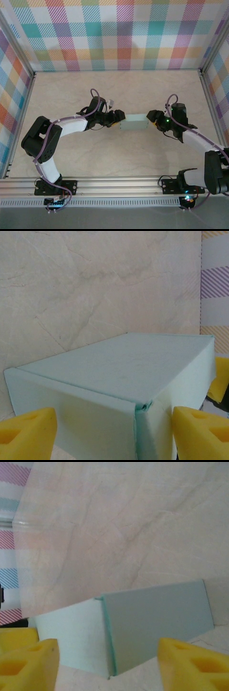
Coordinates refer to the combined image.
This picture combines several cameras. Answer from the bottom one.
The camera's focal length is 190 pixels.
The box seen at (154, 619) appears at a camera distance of 11.2 centimeters.
